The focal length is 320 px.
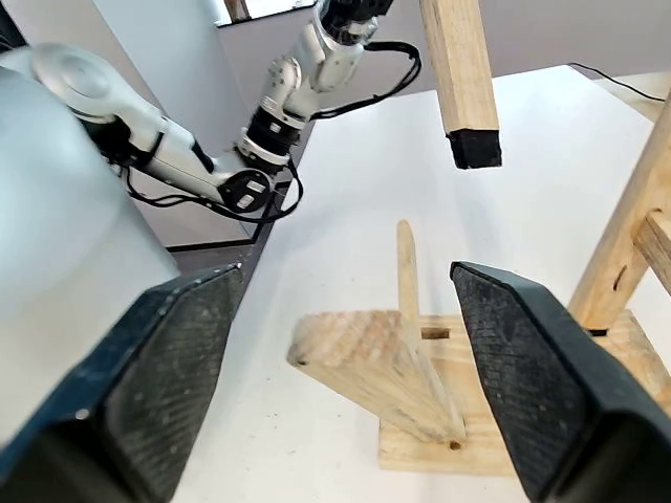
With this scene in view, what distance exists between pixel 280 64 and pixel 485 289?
36.7 centimetres

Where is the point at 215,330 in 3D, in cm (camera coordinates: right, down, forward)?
(-3.2, 1.8, 8.1)

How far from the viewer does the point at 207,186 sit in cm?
39.8

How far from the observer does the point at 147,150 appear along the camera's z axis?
1.131ft

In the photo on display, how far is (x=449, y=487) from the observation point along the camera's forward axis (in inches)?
10.09

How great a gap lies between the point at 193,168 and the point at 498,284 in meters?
0.392

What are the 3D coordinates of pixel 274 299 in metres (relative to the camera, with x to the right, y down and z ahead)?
(-0.101, 0.057, 0.468)

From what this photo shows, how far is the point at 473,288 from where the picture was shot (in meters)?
0.089

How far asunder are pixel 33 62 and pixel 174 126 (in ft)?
0.415

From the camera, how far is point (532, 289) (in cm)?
6.9

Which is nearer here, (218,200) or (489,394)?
(489,394)

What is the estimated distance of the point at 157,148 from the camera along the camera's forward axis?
1.150ft

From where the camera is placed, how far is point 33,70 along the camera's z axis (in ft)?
0.831

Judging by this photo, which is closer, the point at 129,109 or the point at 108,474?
the point at 108,474

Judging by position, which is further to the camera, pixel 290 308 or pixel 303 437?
pixel 290 308

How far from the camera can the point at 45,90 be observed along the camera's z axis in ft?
0.827

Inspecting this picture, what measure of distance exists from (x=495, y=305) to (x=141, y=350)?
7.5 cm
